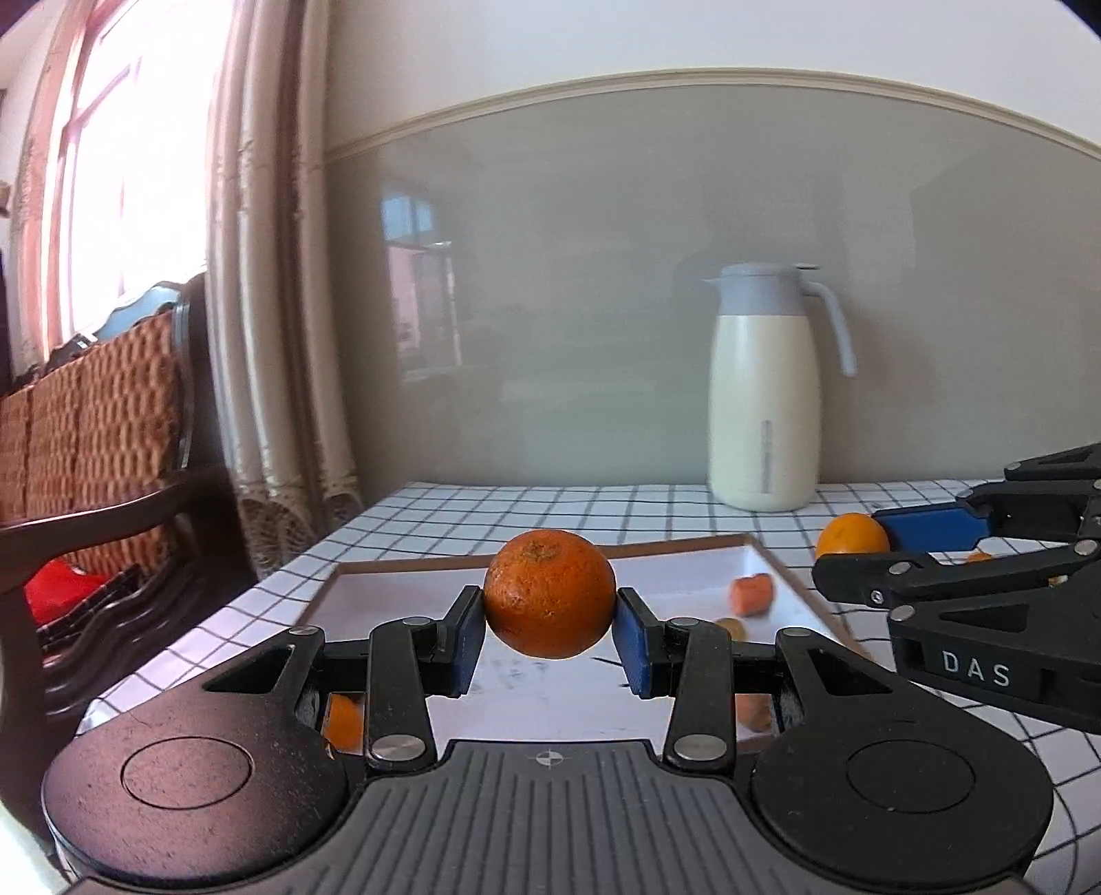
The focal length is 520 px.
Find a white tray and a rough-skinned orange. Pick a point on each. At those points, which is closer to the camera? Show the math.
White tray: pixel (385, 592), depth ≈ 39.0 cm
Rough-skinned orange: pixel (550, 593), depth ≈ 13.6 cm
Compare the depths: 13.6 < 39.0
Closer to the camera: rough-skinned orange
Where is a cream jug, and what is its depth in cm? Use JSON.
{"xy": [764, 392], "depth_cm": 51.2}
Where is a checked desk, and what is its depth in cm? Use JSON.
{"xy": [550, 506], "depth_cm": 63.1}
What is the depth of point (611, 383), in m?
0.675
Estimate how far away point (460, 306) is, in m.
0.697
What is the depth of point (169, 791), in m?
0.042
